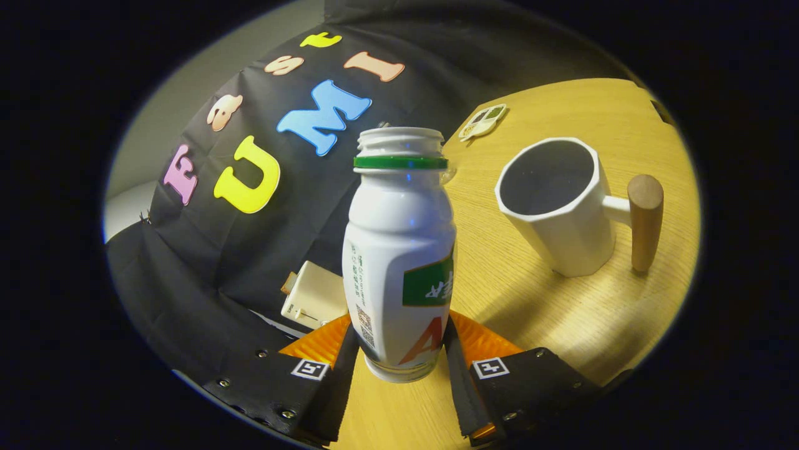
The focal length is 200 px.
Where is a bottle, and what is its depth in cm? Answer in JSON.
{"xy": [397, 255], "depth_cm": 7.5}
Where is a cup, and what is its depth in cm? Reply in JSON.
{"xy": [564, 163], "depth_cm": 12.0}
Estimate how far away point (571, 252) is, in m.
0.115
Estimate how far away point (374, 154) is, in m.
0.073
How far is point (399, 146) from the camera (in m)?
0.071
